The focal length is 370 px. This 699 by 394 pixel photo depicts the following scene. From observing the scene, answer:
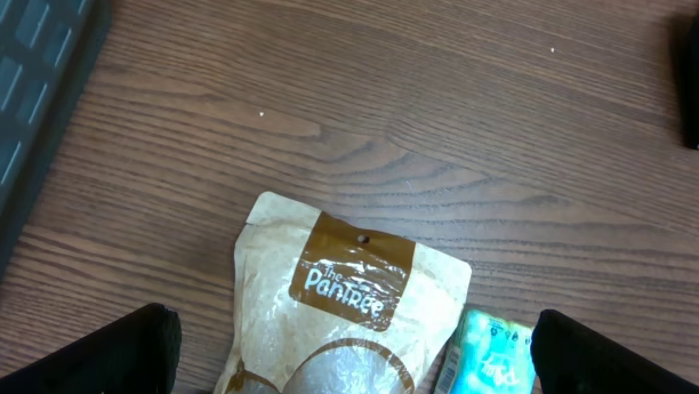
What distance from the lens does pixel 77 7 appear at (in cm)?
21.9

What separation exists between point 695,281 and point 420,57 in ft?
0.89

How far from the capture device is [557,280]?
0.27 metres

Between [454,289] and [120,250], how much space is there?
0.22 metres

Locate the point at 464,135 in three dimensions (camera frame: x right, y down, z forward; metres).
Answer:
(0.087, -0.047, 0.281)

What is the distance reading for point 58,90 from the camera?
227 millimetres

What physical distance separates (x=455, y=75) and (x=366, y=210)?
0.13 metres

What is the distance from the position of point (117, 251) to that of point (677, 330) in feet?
1.33

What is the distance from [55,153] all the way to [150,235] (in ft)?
0.28

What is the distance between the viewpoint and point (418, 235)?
0.27 meters

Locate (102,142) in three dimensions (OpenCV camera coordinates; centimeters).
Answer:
(-17.2, -3.8, 25.7)

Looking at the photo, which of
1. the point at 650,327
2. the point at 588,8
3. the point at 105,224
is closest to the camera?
the point at 105,224

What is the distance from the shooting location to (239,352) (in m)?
0.21

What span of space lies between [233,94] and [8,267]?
18.4cm

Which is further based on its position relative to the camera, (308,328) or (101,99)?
(101,99)

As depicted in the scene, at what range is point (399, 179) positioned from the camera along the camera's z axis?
27.1cm

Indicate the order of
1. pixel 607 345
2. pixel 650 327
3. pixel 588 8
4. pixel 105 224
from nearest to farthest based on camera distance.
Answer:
pixel 607 345 → pixel 105 224 → pixel 650 327 → pixel 588 8

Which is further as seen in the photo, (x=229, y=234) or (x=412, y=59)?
(x=412, y=59)

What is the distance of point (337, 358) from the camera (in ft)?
0.73

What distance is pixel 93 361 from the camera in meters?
0.07

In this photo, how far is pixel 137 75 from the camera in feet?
0.87

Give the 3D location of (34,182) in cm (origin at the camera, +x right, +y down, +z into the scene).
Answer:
(-20.2, -1.0, 23.8)
